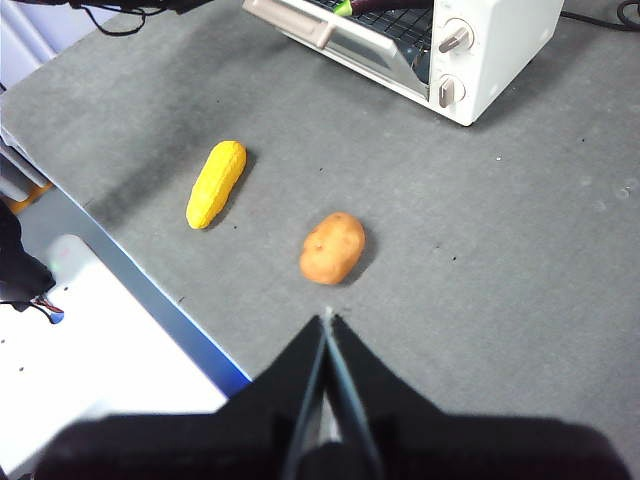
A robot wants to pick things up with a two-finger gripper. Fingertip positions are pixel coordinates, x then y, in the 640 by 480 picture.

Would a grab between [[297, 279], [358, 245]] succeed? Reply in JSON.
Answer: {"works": false, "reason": "finger_hits_object"}

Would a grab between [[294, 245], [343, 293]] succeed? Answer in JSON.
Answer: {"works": true}

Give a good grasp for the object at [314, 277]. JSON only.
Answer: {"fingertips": [[305, 235], [365, 268]]}

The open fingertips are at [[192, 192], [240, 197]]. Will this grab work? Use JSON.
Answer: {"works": true}

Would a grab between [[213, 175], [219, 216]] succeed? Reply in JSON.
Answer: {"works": false, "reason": "finger_hits_object"}

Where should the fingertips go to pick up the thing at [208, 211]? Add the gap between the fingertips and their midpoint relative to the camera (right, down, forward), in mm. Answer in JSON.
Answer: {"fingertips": [[196, 175], [252, 187]], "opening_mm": 85, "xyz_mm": [-139, -77, 604]}

